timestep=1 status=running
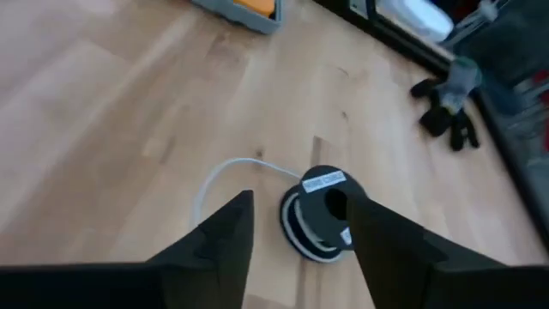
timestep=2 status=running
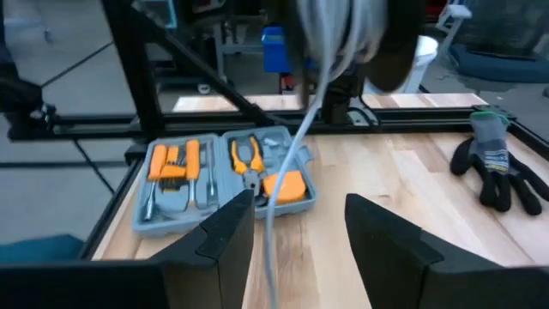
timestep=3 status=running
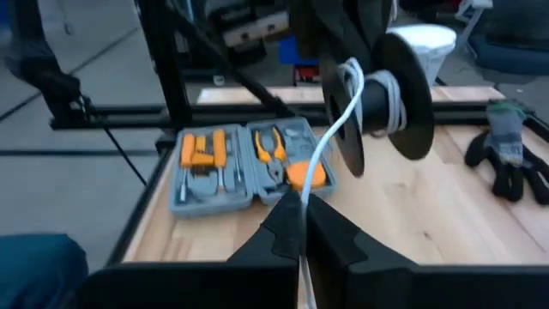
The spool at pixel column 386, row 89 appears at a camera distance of 0.135 m.
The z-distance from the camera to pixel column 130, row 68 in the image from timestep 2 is 0.454 m.
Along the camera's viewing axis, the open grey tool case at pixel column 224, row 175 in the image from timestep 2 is 0.424 m out.
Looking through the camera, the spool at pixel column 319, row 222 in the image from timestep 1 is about 0.186 m away.
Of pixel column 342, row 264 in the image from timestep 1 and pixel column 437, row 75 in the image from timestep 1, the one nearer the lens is pixel column 342, row 264 in the image from timestep 1.
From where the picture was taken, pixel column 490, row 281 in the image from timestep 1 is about 0.045 m away.
